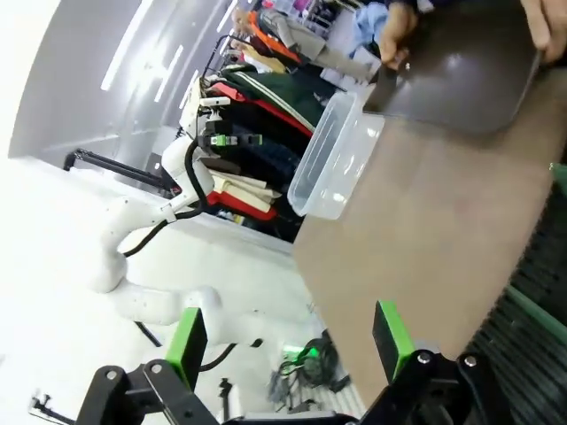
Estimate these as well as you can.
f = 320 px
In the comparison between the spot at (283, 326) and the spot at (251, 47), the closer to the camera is the spot at (283, 326).
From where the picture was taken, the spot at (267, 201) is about 2.10 meters away.
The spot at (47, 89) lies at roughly 1.71 meters from the camera.
